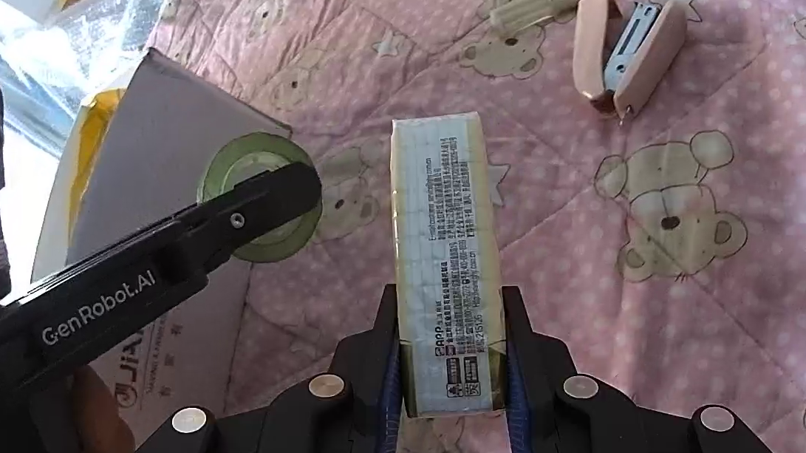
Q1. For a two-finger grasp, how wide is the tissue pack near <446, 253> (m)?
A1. 0.023 metres

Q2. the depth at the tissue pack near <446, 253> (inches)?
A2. 4.1 inches

